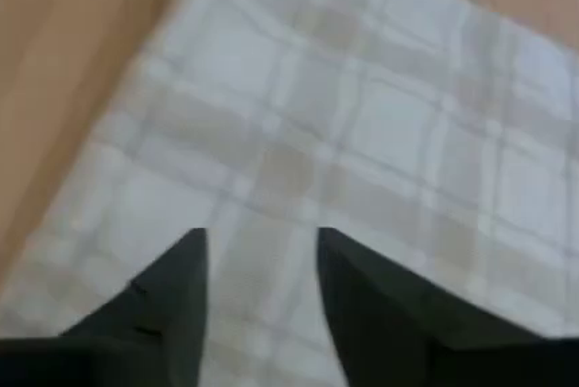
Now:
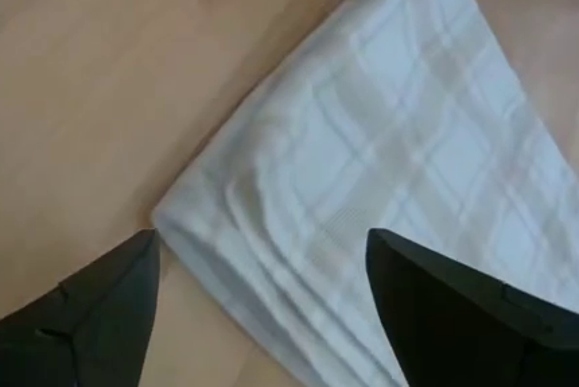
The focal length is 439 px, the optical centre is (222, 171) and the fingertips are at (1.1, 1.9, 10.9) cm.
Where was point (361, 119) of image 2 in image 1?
[211, 149]
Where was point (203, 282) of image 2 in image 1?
out of view
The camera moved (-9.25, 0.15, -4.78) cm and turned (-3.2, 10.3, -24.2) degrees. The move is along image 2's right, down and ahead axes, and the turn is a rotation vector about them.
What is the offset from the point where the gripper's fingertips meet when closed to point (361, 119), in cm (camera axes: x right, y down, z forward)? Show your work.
In image 1: (211, 149)
Lens distortion: small
Corrected for the turn = (211, 149) rotated by (3.2, -10.3, 24.2) degrees = (148, 105)
Parallax in x = 148 - 361 = -213 px
Pixels from centre = 148 - 222 = -74 px
Depth = (focal length · move right - pixels from centre · move ahead) / parallax = (439 · (-9.25) - (-74) · (-4.78)) / (-213) = (-4060.75 - 353.72) / (-213) = -4414.47 / (-213) = 20.7 cm
Right of the camera = (x - centre x) · depth / focal length = (361 - 222) · 20.7 / 439 = 6.6 cm
Down from the camera = (y - centre y) · depth / focal length = (119 - 171) · 20.7 / 439 = -2.5 cm
From the fingertips = (right, down, depth) - fingertips = (6.6, -2.5, 20.7) - (1.1, 1.9, 10.9) = (5.5, -4.4, 9.8) cm
Between the fingers? no
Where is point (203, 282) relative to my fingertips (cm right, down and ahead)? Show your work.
In image 1: out of view, so can't triangulate
Depth ≈ 15.8 cm
Right of the camera = (x - centre x) · depth / focal length = (203 - 222) · 15.8 / 439 = -0.7 cm
Down from the camera = (y - centre y) · depth / focal length = (282 - 171) · 15.8 / 439 = 4.0 cm
From the fingertips = (right, down, depth) - fingertips = (-0.7, 4.0, 15.8) - (1.1, 1.9, 10.9) = (-1.8, 2.1, 4.9) cm
Between the fingers? no
